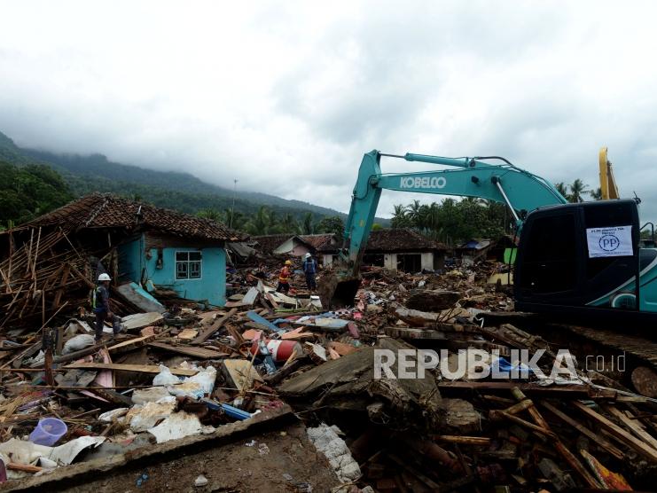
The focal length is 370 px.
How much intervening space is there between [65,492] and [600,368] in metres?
6.06

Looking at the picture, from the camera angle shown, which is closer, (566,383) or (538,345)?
(566,383)

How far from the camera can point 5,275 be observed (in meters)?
9.95

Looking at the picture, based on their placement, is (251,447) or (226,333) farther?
(226,333)

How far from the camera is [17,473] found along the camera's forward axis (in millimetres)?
3195

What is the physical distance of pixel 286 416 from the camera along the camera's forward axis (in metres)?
3.62

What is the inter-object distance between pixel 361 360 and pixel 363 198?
4692mm

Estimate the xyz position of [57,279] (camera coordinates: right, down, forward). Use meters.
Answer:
(-7.06, 0.87, 9.47)

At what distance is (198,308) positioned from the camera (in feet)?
40.2

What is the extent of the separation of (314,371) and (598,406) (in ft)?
10.8

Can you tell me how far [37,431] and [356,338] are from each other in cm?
507

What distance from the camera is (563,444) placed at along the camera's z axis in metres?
3.80

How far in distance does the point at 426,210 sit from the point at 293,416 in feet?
147

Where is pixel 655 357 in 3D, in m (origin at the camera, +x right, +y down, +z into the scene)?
(3.87, 1.32, 4.38)

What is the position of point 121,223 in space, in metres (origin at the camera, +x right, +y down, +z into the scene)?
(-7.21, -0.78, 12.66)

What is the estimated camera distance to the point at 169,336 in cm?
780

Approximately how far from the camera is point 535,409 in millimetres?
3990

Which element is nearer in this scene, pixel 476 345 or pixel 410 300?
pixel 476 345

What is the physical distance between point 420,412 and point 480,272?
22001mm

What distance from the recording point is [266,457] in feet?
10.5

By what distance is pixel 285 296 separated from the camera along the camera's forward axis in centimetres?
1297

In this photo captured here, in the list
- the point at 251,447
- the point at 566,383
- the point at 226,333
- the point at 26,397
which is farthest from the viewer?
the point at 226,333

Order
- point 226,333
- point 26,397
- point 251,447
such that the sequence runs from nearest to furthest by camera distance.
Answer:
point 251,447
point 26,397
point 226,333
